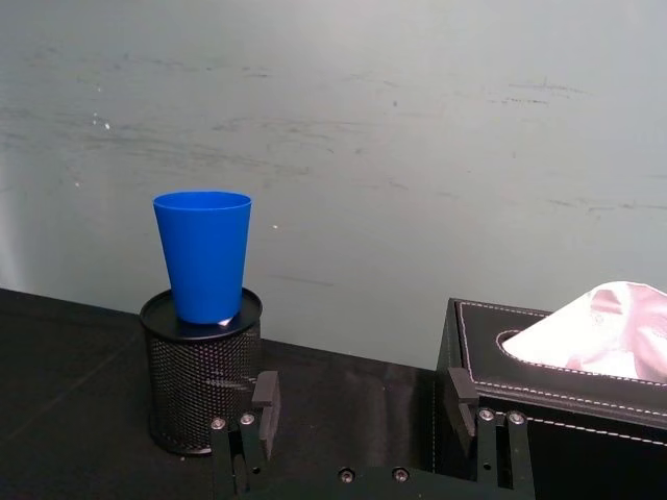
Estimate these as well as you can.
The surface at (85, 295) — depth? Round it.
Approx. 0.86 m
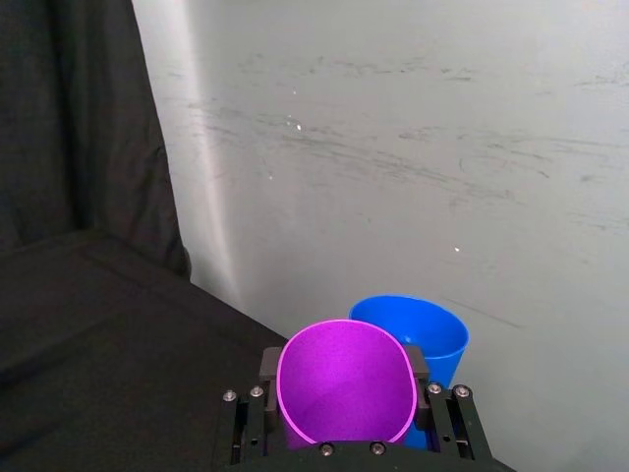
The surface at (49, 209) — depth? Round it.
Approx. 0.70 m
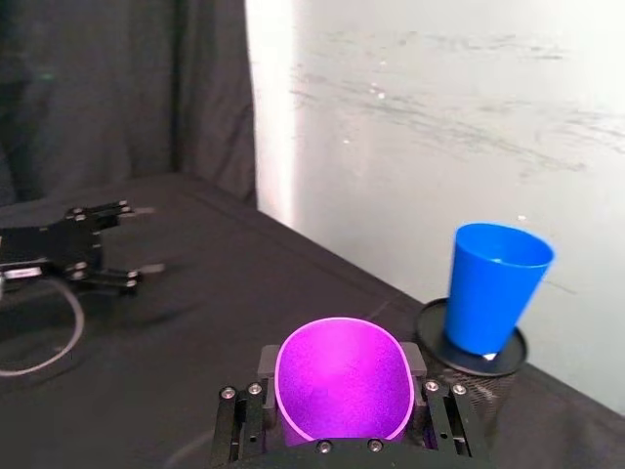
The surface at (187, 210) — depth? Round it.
Approx. 0.68 m
